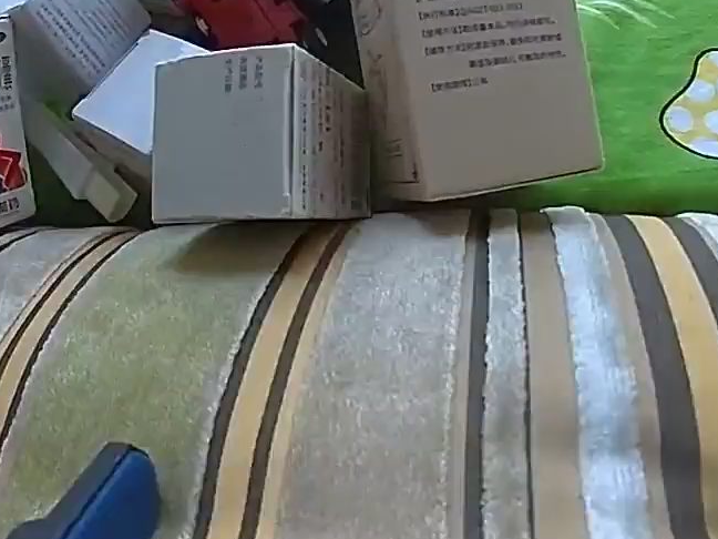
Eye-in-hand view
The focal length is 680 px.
- Find the taller beige carton. Give the pixel, then the depth in mm.
- <473, 12>, 162 mm
- Does a 100 mm opening suffice to grasp the squat grey-white carton near <263, 134> across its width?
- Yes
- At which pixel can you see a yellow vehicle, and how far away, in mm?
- I'd need a view that shows the yellow vehicle, and this one doesn't.
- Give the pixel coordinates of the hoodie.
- I don't see the hoodie anywhere in the frame.
